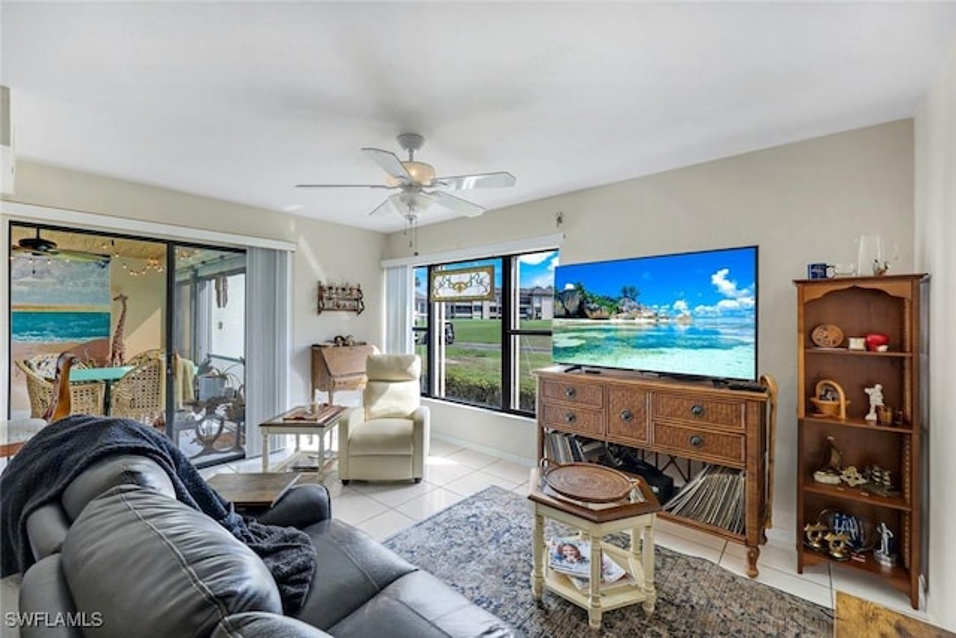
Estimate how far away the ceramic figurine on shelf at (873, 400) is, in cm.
208.2
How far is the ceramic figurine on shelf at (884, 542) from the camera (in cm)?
209.2
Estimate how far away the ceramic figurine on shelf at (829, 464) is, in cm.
224.0
